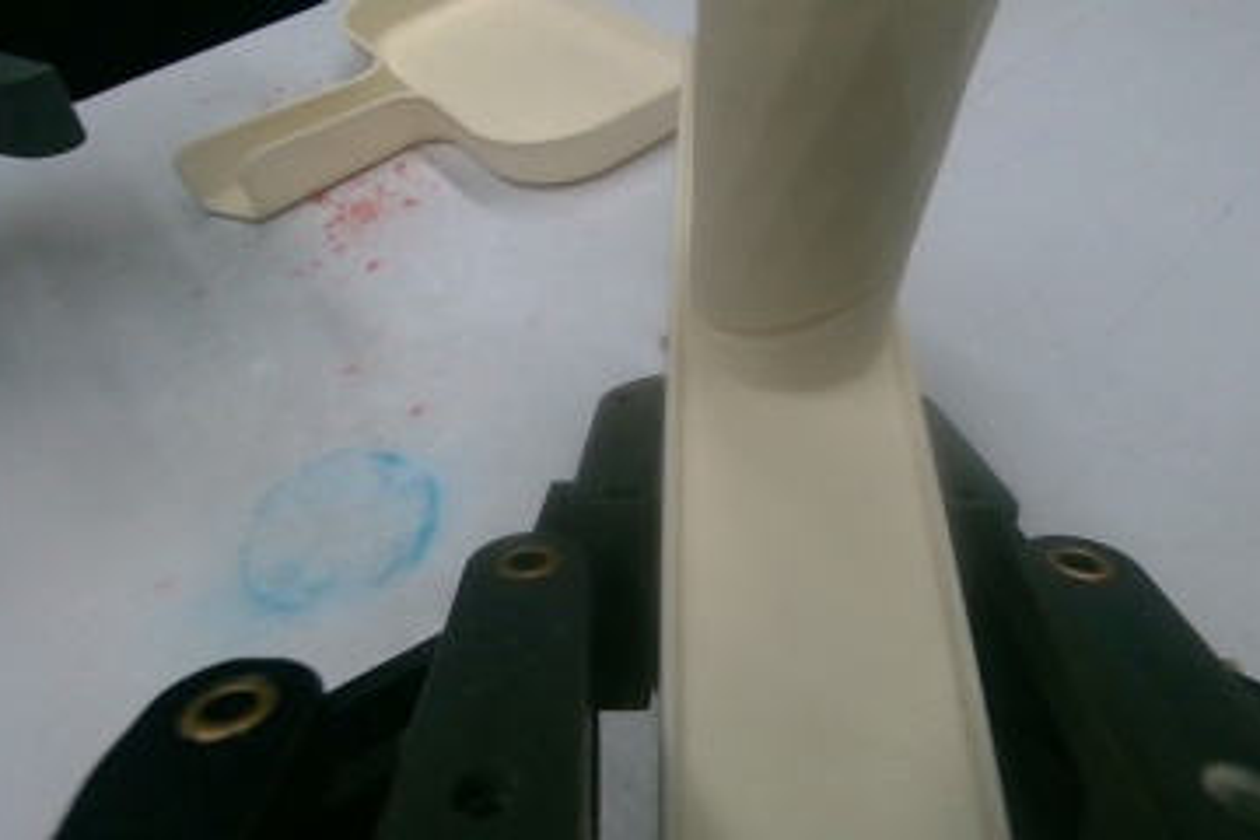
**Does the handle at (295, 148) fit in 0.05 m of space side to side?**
Yes

